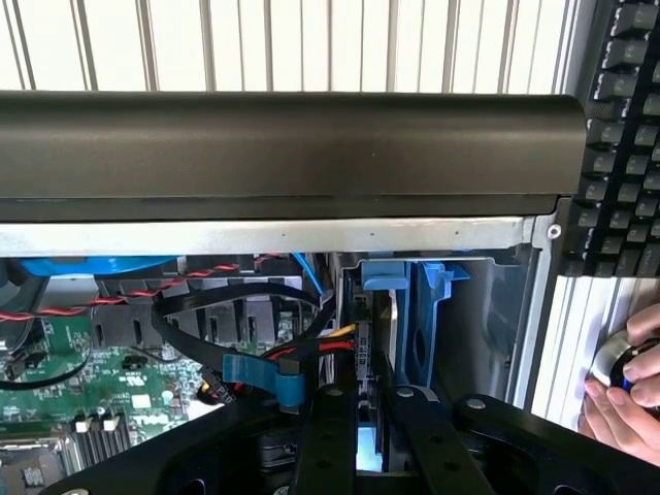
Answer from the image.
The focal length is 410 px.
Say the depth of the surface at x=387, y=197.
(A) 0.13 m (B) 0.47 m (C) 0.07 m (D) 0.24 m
A
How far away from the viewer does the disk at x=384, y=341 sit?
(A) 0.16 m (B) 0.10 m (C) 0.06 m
A
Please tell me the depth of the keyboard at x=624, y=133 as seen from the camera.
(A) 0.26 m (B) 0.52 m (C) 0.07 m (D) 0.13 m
A
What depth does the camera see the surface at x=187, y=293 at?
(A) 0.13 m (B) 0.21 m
B
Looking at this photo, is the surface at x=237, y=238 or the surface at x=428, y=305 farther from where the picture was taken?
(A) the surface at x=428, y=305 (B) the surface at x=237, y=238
A
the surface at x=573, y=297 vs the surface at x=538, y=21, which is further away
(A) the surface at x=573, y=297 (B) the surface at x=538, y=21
A
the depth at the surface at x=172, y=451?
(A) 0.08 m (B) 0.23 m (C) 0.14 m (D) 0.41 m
A
